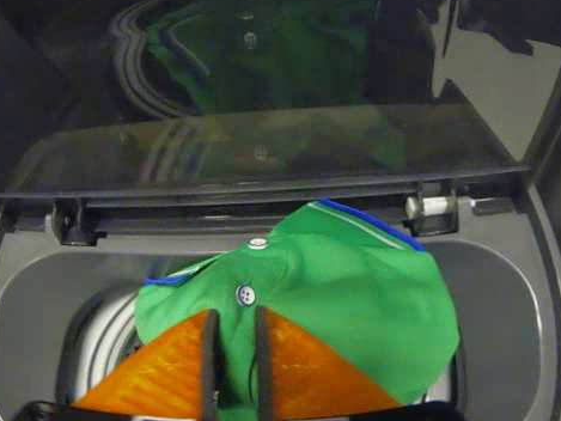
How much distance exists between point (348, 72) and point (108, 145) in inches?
5.63

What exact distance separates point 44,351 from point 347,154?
0.279 metres

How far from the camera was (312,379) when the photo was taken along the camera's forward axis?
93 mm

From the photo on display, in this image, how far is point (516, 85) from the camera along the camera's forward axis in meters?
0.183

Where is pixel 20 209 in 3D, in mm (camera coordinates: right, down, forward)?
(-195, 6, 251)

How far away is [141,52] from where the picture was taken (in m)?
0.155

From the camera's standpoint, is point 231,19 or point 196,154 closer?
point 231,19

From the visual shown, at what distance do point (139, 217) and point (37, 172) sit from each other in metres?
0.079

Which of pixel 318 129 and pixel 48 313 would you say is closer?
pixel 318 129

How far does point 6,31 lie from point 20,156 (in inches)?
4.21

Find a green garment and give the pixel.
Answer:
[348,294]

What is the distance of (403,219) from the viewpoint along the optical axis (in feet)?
0.811

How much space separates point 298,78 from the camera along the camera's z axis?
0.178 meters

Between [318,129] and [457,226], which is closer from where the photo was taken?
[318,129]

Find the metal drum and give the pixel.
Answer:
[103,336]

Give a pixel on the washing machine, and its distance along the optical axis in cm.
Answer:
(19, 312), 23.8 cm

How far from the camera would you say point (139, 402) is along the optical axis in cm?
7.9

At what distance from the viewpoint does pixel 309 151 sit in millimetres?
228

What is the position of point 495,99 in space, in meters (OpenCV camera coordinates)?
(0.126, -0.068, 0.194)

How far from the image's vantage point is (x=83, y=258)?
0.252 meters
